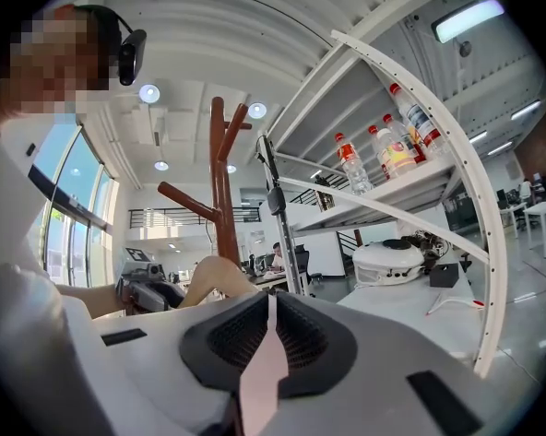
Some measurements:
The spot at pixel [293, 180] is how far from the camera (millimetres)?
Roughly 482 millimetres.
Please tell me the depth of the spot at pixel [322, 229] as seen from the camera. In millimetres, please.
Roughly 660 millimetres.
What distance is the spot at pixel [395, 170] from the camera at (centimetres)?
Roughly 25.8 centimetres.
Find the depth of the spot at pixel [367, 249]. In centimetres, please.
Roughly 76.7 centimetres.
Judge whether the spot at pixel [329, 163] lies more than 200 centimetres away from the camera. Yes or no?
No.
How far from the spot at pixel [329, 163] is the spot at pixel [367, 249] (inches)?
Roughly 24.0 inches.
